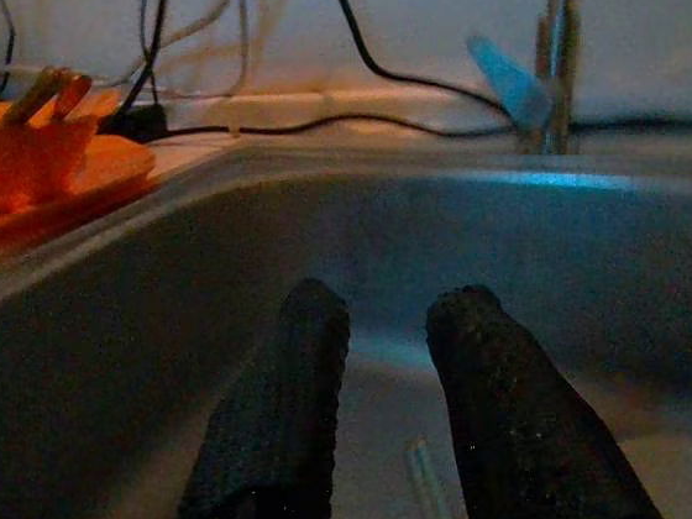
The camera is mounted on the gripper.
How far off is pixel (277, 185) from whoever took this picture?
388 millimeters.
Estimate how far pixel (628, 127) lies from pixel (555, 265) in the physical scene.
125 millimeters.
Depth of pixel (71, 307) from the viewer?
287 millimeters.
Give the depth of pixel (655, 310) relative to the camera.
319 millimeters.
